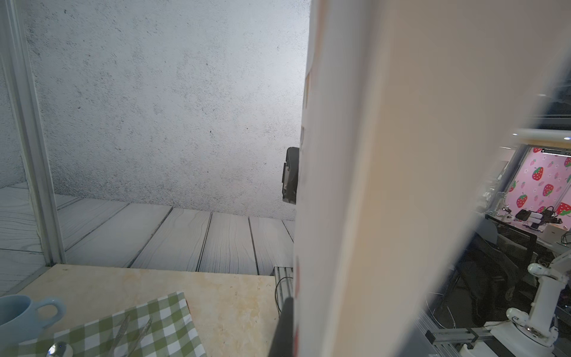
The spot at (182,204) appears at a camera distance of 66.7 cm.
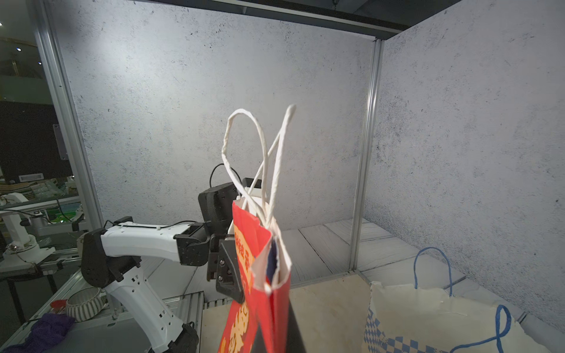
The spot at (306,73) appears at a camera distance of 68.6 cm.
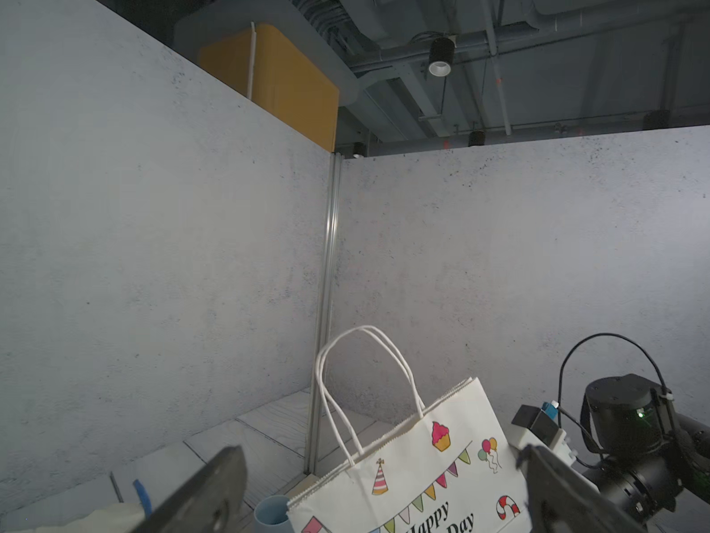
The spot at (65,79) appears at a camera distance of 44.4 cm.
